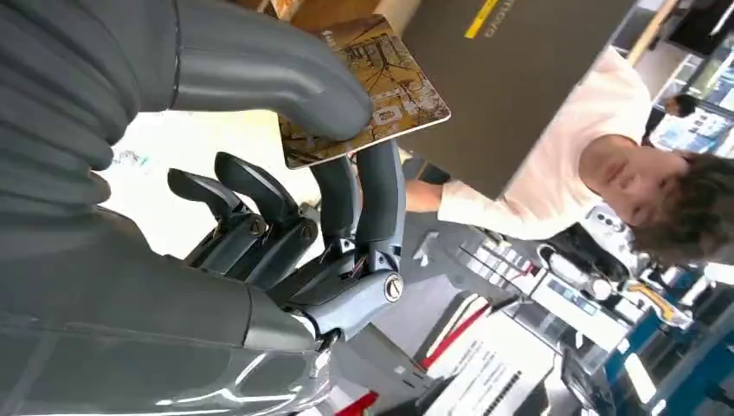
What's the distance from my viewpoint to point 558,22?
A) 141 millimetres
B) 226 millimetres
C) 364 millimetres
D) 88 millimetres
C)
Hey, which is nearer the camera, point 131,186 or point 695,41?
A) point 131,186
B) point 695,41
A)
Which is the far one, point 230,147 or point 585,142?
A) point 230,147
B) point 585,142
B)
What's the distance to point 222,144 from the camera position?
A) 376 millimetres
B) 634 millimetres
A)
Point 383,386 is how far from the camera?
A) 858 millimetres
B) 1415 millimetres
B)
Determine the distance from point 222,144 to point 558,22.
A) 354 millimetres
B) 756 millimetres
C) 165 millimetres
A)
